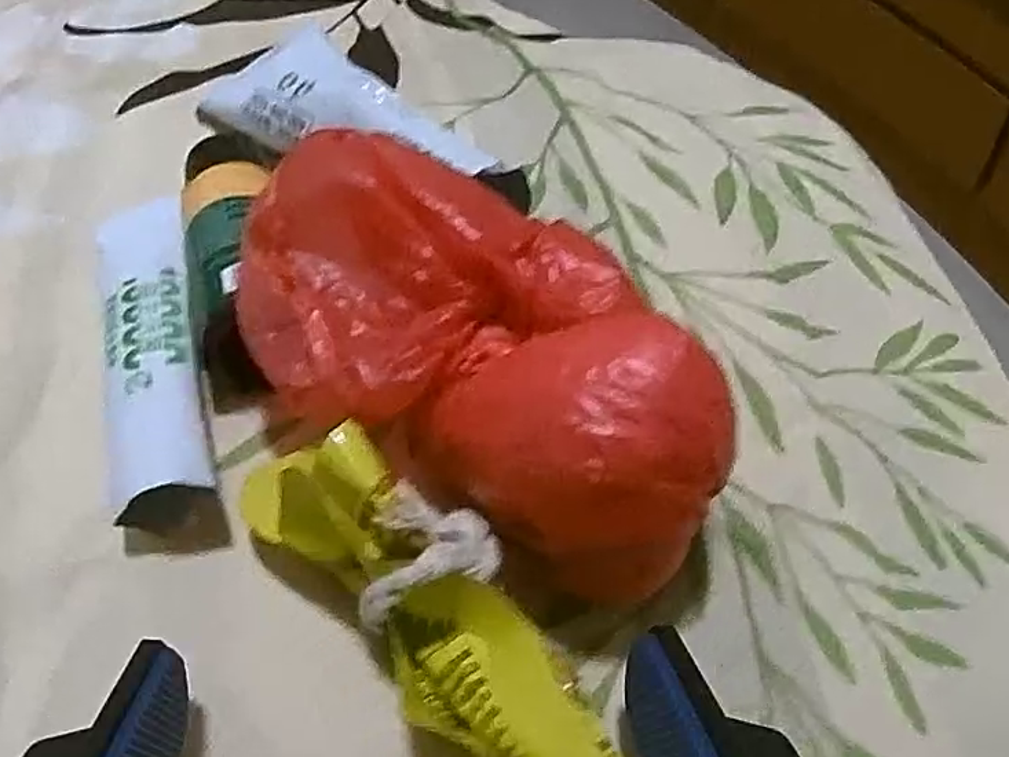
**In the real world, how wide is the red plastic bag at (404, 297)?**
roughly 4.6 cm

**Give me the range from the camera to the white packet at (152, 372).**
Maybe 15.2 cm.

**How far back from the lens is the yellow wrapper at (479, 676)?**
Approximately 11.2 cm.

